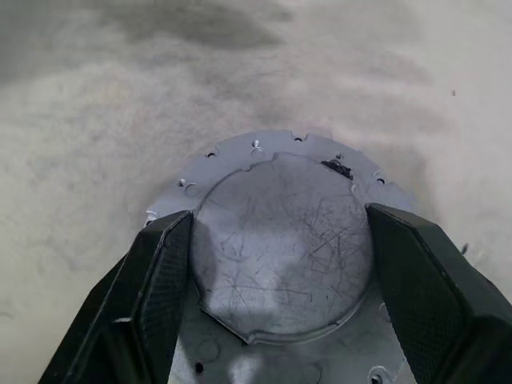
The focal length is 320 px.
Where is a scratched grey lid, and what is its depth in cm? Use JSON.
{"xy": [282, 248], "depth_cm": 9.6}
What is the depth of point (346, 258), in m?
0.10
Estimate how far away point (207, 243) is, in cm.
9.8
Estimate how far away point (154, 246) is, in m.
0.07
